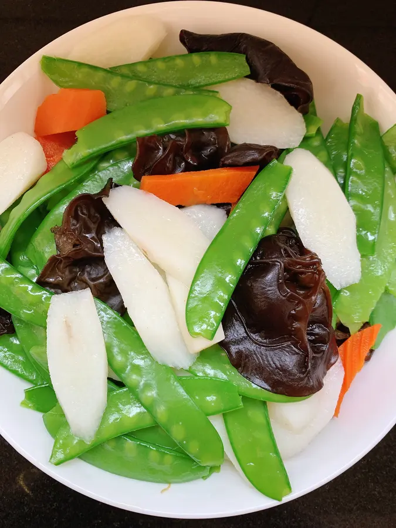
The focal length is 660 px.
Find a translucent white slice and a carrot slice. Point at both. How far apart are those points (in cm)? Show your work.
Translucent white slice: pixel (77, 361), depth ≈ 27.5 cm
Carrot slice: pixel (201, 185), depth ≈ 29.2 cm
Offset in the image plane ≈ 9.1 cm
Depth offset = 29.2 − 27.5 = 1.7 cm
Straight-line distance = √(offset in the image plane² + depth offset²) = √(9.1² + 1.7²) = 9.3 cm
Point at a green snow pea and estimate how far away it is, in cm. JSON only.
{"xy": [138, 415], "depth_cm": 27.9}
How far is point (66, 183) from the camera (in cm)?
29.6
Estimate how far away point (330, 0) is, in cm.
37.1
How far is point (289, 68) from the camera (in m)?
0.299
